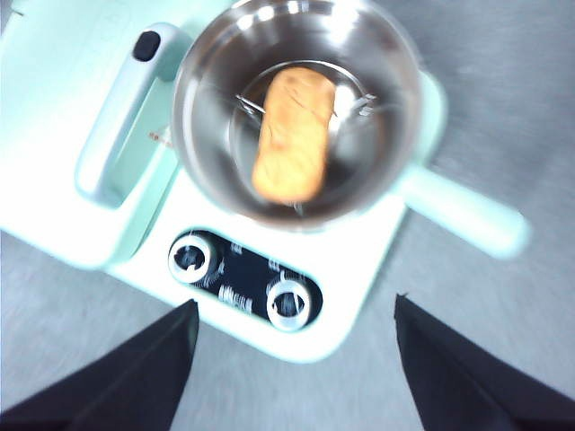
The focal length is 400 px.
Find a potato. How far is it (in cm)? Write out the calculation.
Pixel: (291, 136)
Endpoints: (283, 204), (304, 67)
Apparent size = √((304 − 283)² + (204 − 67)²) = 139 px
Real size ≈ 8.8 cm
Distance = focal length × real size / apparent size = 400 × 8.8 / 139 = 25.3 cm
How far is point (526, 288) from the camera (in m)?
0.36
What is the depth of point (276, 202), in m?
0.26
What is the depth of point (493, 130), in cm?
37.7
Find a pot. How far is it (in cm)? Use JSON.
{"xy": [202, 126], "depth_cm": 26.5}
